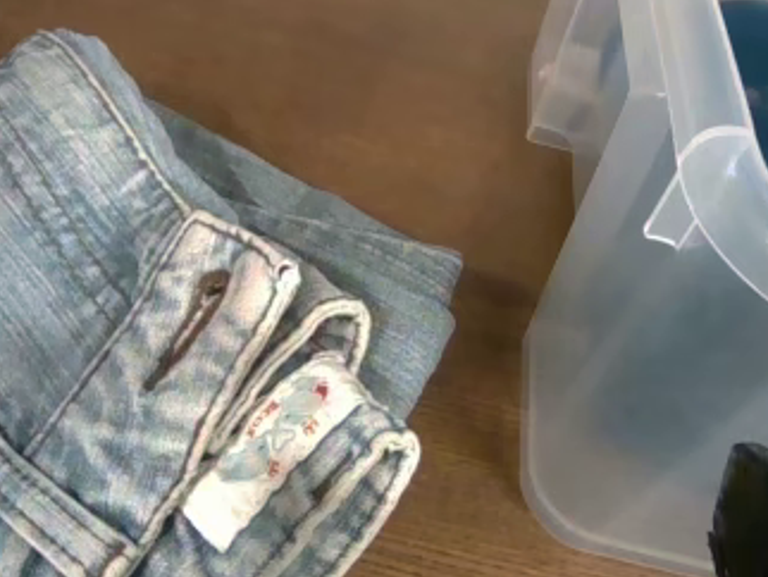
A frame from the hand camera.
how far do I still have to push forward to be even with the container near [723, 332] Close to 52 mm.
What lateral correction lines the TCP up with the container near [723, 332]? From here, 73 mm to the right.
